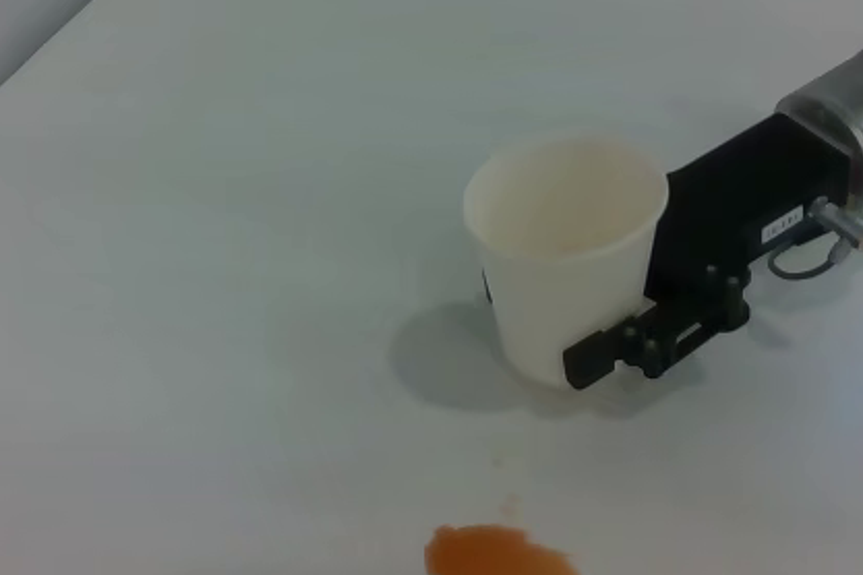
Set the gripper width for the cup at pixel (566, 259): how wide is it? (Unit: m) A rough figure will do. 0.07 m
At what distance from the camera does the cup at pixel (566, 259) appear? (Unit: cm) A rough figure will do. 46 cm
